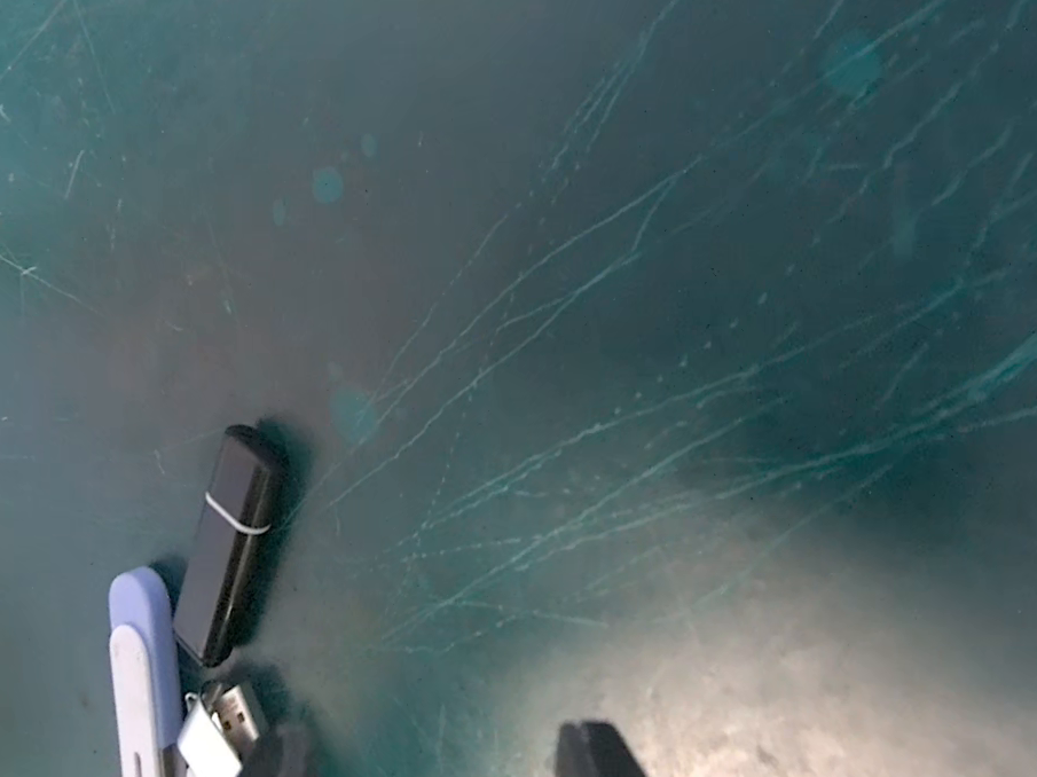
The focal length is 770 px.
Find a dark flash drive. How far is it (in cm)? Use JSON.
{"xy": [237, 516], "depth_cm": 18.0}
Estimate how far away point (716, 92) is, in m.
0.124
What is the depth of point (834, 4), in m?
0.114
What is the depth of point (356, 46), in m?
0.161
